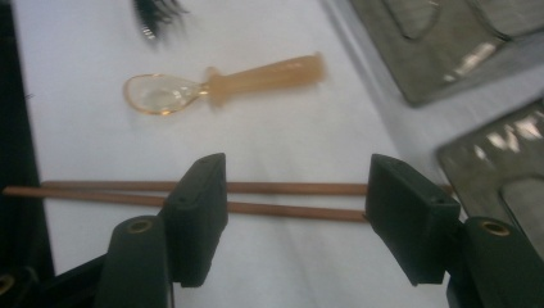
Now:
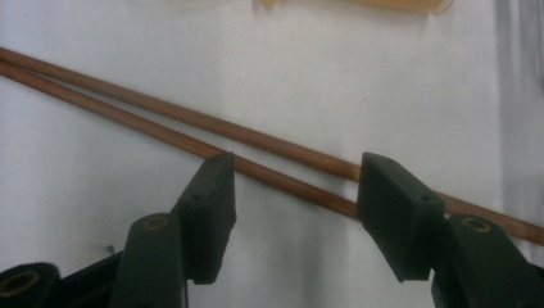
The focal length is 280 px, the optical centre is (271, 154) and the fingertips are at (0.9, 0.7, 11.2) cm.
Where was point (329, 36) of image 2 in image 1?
[262, 112]
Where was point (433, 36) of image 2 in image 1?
[325, 93]
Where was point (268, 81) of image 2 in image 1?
[233, 150]
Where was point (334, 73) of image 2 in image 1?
[273, 132]
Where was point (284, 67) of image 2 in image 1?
[241, 138]
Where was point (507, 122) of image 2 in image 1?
[390, 128]
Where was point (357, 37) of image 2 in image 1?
[280, 108]
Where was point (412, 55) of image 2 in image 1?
[317, 108]
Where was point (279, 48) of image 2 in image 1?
[234, 128]
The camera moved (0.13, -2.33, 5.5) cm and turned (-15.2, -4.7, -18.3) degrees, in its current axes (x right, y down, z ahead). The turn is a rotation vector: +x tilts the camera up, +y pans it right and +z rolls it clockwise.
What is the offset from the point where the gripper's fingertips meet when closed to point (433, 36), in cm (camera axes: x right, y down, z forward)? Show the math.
In image 1: (325, 93)
Lens distortion: small
Corrected for the turn = (325, 93) rotated by (15.2, 4.7, 18.3) degrees = (386, 35)
Disparity in x = 386 - 433 = -47 px
Pixels from centre = 386 - 271 = 115 px
Depth = (focal length * move right - pixels from centre * move ahead) / disparity = (280 * 0.13 - 115 * 5.5) / (-47) = (36.4 - 632.5) / (-47) = -596.1 / (-47) = 12.7 cm
Right of the camera = (x - centre x) * depth / focal length = (433 - 271) * 12.7 / 280 = 7.3 cm
Down from the camera = (y - centre y) * depth / focal length = (36 - 154) * 12.7 / 280 = -5.4 cm
From the fingertips = (right, down, depth) - fingertips = (7.3, -5.4, 12.7) - (0.9, 0.7, 11.2) = (6.4, -6.1, 1.5) cm
Would the fingertips close on that exact spot? no
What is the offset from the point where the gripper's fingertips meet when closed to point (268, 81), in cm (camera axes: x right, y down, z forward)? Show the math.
In image 1: (233, 150)
Lens distortion: small
Corrected for the turn = (233, 150) rotated by (15.2, 4.7, 18.3) degrees = (270, 66)
Disparity in y = 66 - 81 = -15 px
Pixels from centre = 66 - 154 = -88 px
Depth = (focal length * move down - pixels from centre * move ahead) / disparity = (280 * (-2.33) - (-88) * 5.5) / (-15) = (-652.4 - (-484)) / (-15) = -168.4 / (-15) = 11.2 cm
Right of the camera = (x - centre x) * depth / focal length = (268 - 271) * 11.2 / 280 = -0.1 cm
Down from the camera = (y - centre y) * depth / focal length = (81 - 154) * 11.2 / 280 = -2.9 cm
From the fingertips = (right, down, depth) - fingertips = (-0.1, -2.9, 11.2) - (0.9, 0.7, 11.2) = (-1.0, -3.6, 0.0) cm
Would the fingertips close on that exact spot? no
